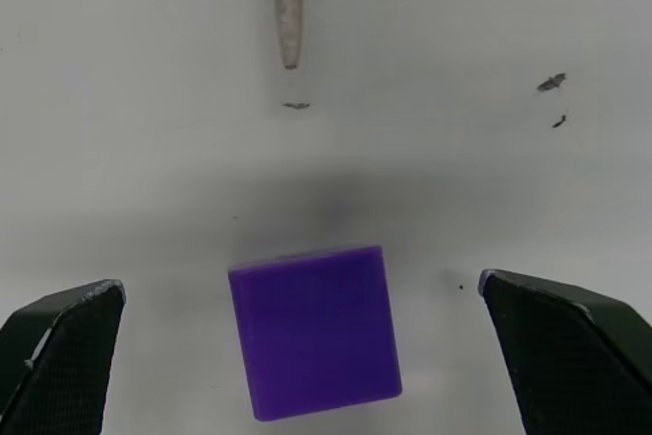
Does the purple block measure wider than 0.063 m across? (Y/N)
N.
